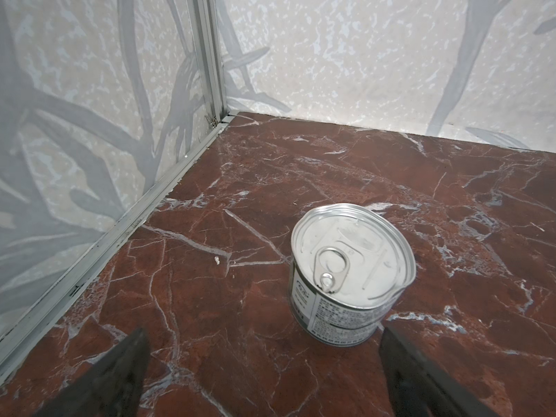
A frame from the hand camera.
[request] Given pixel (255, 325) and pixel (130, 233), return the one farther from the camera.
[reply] I'd go with pixel (130, 233).
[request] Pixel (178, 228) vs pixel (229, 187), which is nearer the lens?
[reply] Pixel (178, 228), by the look of it.
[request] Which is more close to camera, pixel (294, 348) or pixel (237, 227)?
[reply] Should be pixel (294, 348).
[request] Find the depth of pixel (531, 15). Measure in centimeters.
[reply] It's roughly 29.9 centimetres from the lens.
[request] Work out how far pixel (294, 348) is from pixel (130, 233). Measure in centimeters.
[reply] Looks like 19.1 centimetres.
